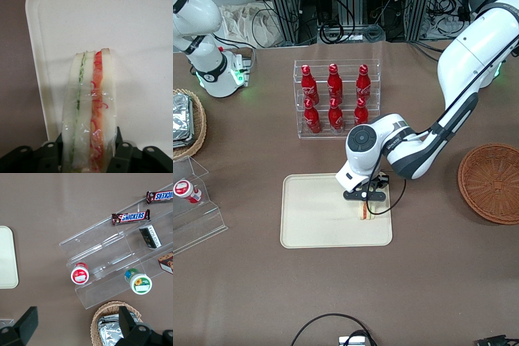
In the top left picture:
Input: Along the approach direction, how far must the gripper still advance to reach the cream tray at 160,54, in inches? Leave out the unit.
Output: 1.7
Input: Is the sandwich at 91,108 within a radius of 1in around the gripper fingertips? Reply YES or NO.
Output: NO
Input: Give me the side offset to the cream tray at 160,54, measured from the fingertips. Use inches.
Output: right 3.6
